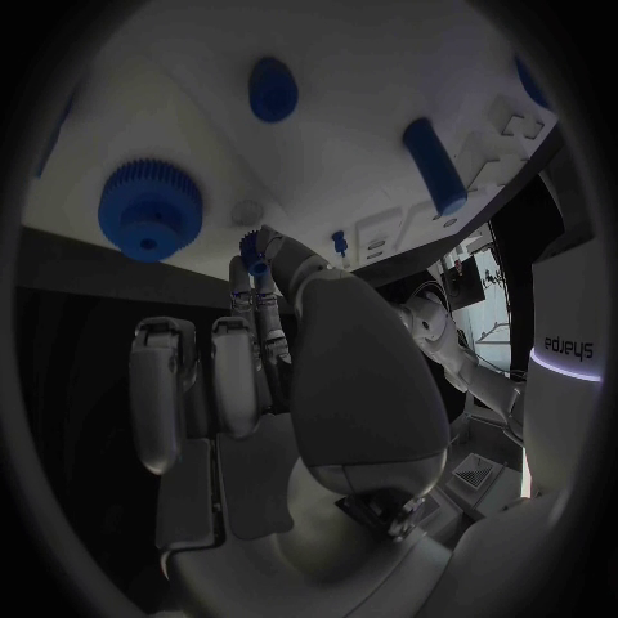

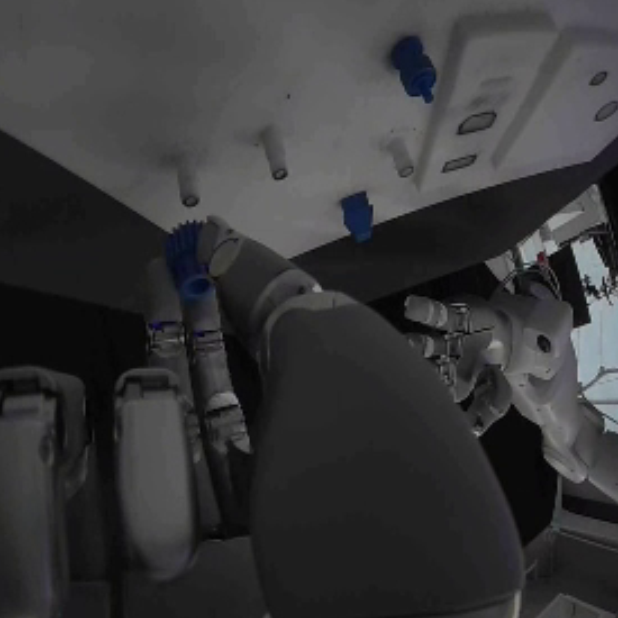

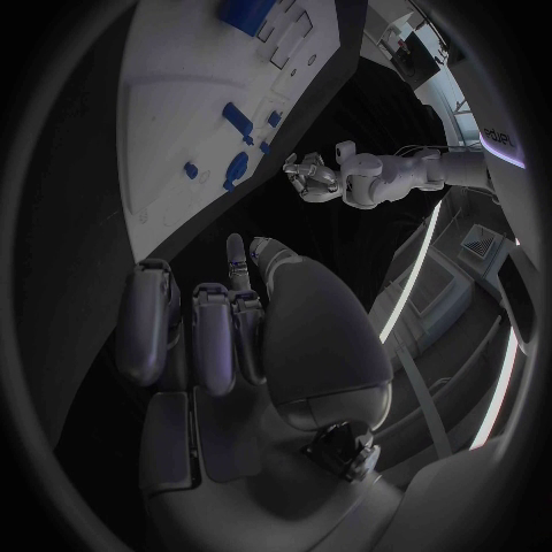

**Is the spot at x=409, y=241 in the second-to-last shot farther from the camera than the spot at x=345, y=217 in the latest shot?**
No.

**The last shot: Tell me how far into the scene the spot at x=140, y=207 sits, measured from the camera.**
12.2 cm.

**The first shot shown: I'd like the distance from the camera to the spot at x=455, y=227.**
21.2 cm.

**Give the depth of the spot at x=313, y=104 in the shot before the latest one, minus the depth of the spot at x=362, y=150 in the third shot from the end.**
5.4 cm.

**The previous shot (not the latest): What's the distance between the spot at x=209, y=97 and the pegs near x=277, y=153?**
3.6 cm.

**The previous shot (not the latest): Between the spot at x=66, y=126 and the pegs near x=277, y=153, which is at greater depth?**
The pegs near x=277, y=153.

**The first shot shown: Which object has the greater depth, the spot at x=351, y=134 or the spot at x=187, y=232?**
The spot at x=187, y=232.

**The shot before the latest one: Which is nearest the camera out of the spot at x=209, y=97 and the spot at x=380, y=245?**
The spot at x=209, y=97.

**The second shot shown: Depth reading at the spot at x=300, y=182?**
17.4 cm.

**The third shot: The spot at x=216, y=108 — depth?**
12.3 cm.

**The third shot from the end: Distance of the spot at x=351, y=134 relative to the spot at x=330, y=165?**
1.8 cm.

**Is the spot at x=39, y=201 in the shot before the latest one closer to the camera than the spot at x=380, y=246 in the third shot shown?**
Yes.

